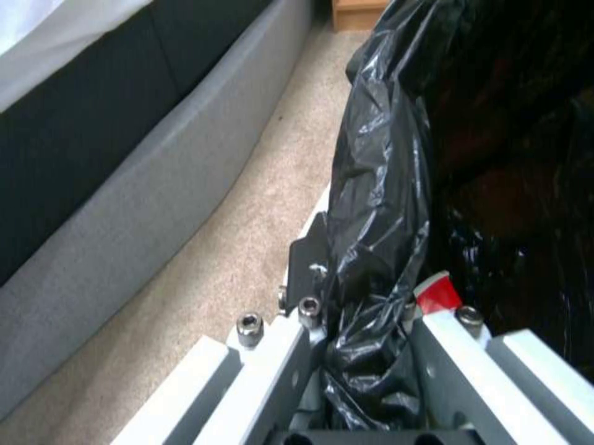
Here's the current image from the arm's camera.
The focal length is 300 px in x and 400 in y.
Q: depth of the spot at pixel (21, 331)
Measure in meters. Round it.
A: 0.43
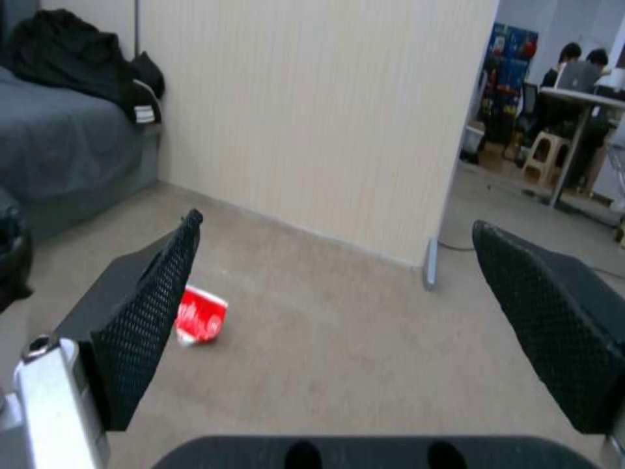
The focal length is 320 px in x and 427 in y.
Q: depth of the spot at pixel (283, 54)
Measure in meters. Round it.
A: 1.16
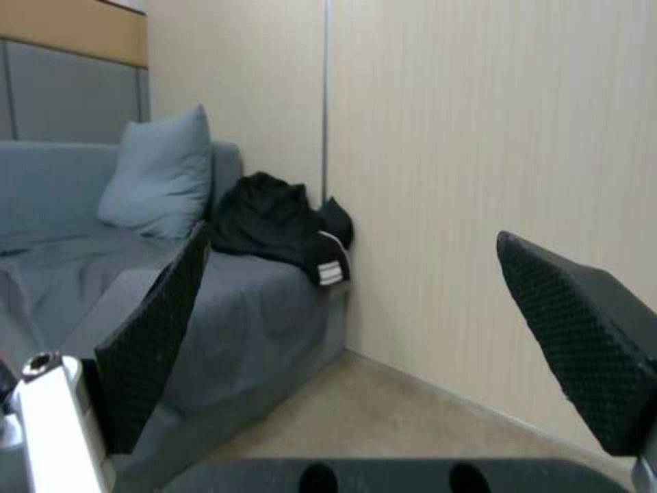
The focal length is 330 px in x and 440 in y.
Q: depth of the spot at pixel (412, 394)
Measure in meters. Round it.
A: 0.94
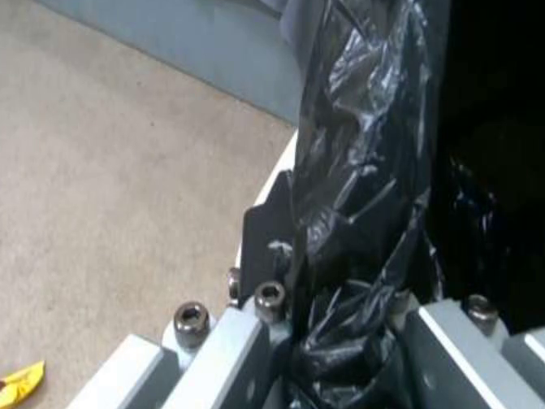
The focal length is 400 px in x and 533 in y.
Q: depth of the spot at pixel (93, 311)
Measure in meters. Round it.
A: 0.56
